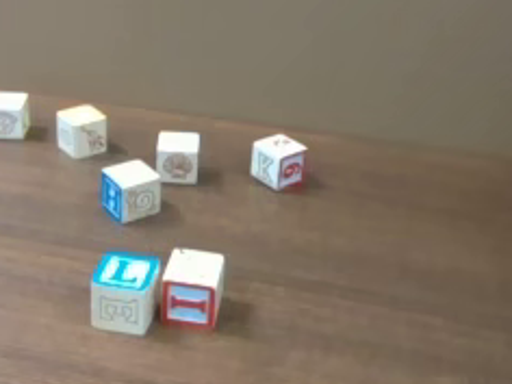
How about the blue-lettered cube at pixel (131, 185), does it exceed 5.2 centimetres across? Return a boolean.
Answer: False
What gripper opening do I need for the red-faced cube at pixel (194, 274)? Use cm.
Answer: 3.4 centimetres
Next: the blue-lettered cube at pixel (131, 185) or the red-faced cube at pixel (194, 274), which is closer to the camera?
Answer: The red-faced cube
